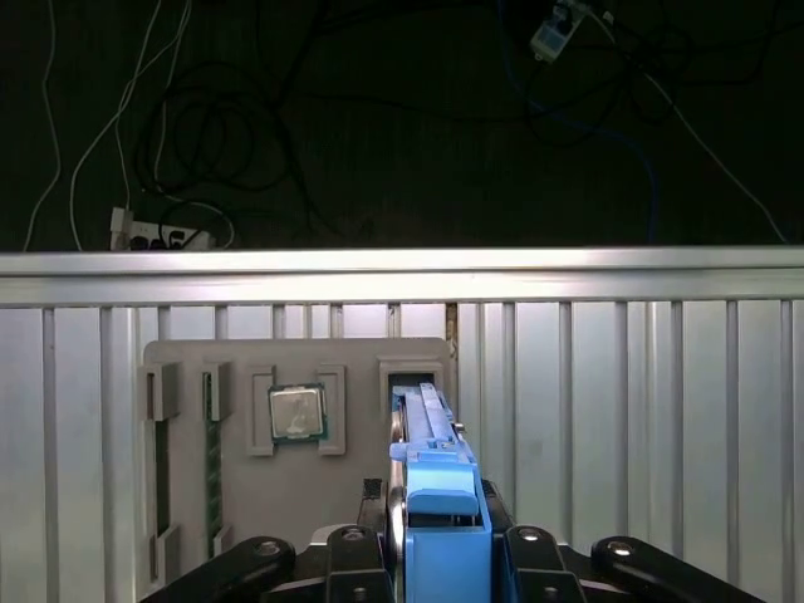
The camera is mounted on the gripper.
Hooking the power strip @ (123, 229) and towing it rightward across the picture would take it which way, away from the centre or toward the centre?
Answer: Toward the centre
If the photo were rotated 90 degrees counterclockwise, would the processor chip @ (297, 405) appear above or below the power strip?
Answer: Above
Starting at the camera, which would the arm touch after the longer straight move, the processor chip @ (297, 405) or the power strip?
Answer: The power strip
